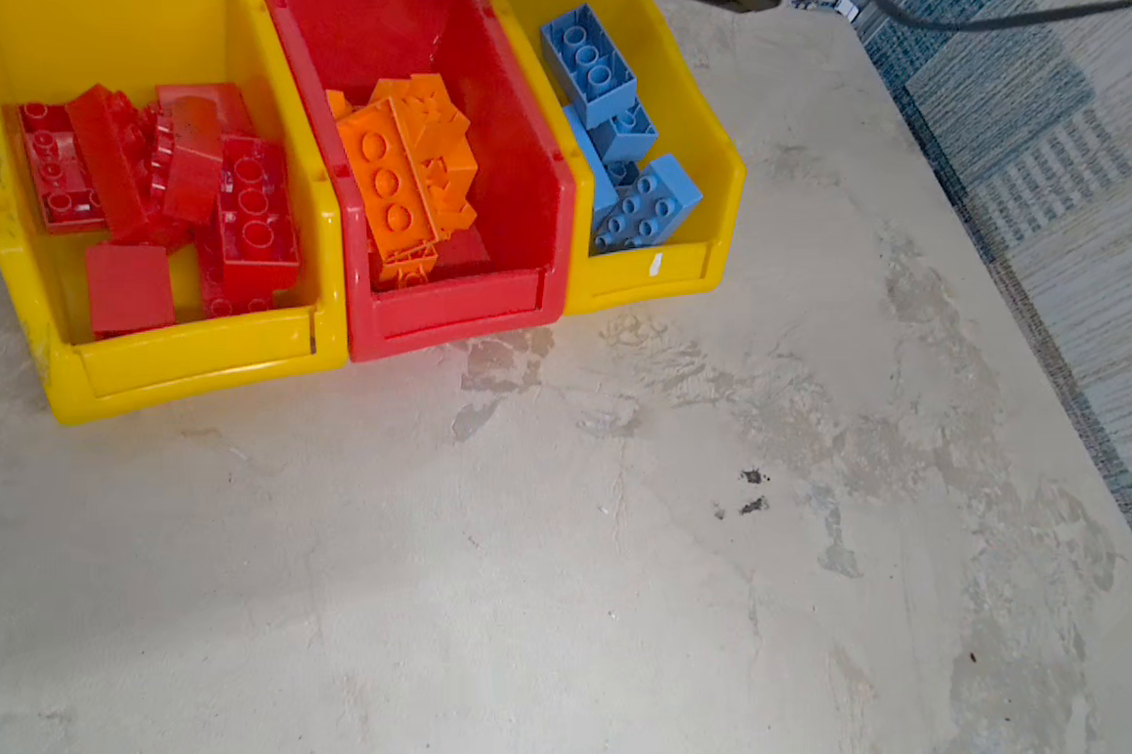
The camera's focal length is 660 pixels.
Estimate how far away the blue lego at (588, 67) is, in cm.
40.7
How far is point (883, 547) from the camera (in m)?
0.412
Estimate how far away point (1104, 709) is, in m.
0.432
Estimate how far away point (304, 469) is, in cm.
30.6
